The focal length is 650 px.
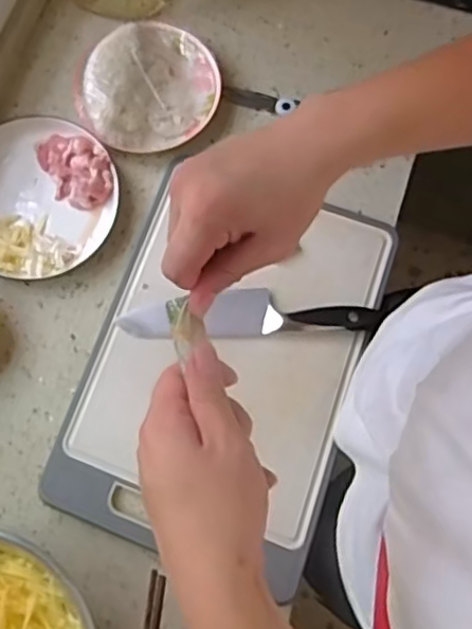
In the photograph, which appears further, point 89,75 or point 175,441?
point 89,75

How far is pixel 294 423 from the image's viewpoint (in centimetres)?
74.8

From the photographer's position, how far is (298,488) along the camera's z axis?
73.7 centimetres

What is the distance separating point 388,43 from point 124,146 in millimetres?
378

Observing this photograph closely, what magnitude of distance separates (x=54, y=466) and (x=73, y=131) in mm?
389

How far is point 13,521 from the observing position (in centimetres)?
71.5

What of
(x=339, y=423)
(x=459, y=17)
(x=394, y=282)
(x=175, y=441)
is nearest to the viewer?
(x=175, y=441)

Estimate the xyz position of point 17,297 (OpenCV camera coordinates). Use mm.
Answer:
(-258, -21, 752)

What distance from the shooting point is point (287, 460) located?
2.431 feet

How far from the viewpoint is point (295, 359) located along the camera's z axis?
754 mm

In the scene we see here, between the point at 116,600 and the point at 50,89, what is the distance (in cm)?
59.4

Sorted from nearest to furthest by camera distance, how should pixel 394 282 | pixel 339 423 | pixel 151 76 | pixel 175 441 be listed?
1. pixel 175 441
2. pixel 339 423
3. pixel 151 76
4. pixel 394 282

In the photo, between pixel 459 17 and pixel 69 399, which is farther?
pixel 459 17

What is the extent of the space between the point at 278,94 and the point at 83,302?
0.36 meters

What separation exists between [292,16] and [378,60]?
5.00 inches

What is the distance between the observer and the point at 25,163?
2.507ft

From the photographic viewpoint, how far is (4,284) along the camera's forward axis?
74.4cm

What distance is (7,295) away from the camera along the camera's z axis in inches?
29.56

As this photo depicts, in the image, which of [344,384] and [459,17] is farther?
[459,17]

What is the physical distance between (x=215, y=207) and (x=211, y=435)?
0.407 ft

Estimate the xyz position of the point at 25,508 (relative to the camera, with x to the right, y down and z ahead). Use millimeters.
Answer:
(-228, 207, 719)

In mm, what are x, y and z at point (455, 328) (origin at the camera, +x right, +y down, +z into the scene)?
(196, 9, 632)

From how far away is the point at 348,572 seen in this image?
2.174ft
